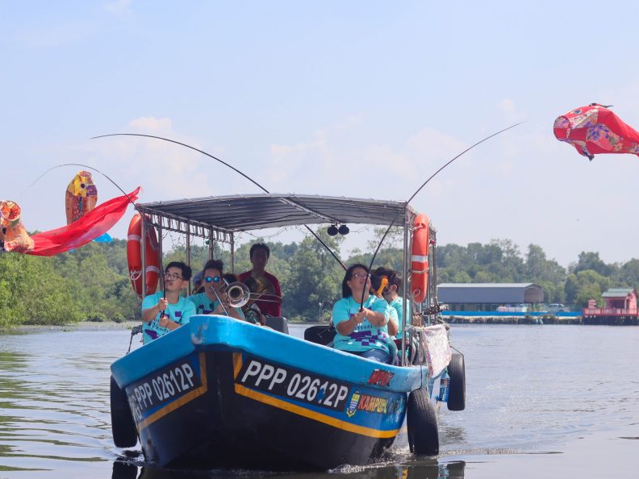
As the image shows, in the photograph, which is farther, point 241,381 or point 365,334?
point 365,334

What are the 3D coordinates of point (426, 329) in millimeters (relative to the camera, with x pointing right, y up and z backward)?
(1185, -999, -11318)

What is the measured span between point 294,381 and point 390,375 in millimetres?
1161

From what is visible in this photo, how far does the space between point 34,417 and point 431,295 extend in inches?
221

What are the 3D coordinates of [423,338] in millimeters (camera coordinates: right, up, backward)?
(1083, -1034, -10665)

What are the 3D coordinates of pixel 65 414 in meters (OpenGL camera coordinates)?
(-3.42, -2.37, -13.57)

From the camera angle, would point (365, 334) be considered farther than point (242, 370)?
Yes

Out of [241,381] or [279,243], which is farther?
[279,243]

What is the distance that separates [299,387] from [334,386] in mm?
348

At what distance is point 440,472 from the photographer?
933 centimetres

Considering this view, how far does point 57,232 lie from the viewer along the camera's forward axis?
36.5 ft

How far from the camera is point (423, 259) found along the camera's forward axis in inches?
417

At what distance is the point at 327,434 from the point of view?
8463 mm

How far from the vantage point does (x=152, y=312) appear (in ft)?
30.5

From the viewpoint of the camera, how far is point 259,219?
12.6 metres

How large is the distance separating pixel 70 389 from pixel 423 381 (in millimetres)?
9524

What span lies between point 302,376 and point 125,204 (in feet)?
12.5

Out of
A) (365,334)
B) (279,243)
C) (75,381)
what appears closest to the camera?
(365,334)

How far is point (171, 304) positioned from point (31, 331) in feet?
171

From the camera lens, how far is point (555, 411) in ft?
51.1

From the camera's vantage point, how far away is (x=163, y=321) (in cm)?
913

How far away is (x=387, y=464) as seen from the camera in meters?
9.59

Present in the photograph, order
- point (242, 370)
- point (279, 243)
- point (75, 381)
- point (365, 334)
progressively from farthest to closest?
1. point (75, 381)
2. point (279, 243)
3. point (365, 334)
4. point (242, 370)
